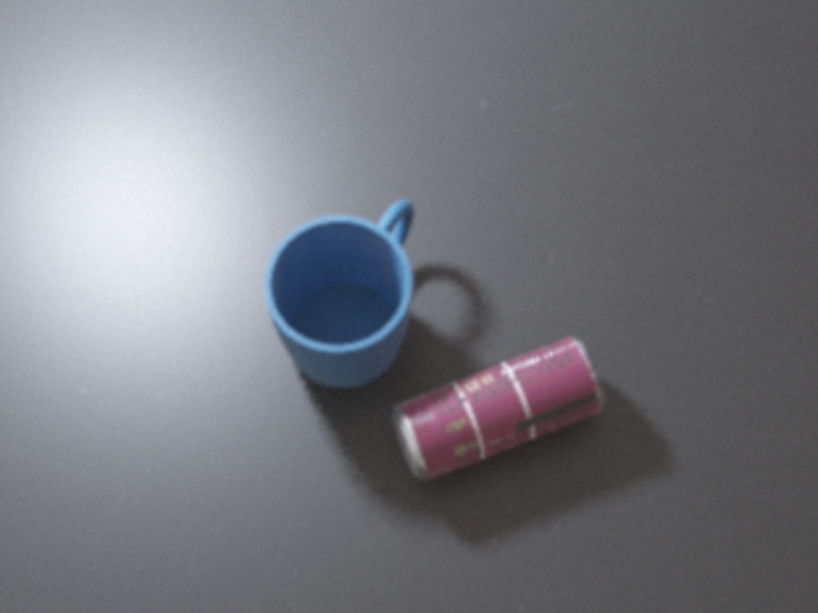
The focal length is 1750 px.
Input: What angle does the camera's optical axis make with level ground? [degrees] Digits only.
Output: 67
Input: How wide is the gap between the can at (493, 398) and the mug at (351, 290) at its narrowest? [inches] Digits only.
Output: 1
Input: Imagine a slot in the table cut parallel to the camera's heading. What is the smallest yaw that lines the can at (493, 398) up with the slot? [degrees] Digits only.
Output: 69
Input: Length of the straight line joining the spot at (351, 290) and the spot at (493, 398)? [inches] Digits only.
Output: 6
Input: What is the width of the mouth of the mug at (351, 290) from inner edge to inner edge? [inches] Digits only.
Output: 3
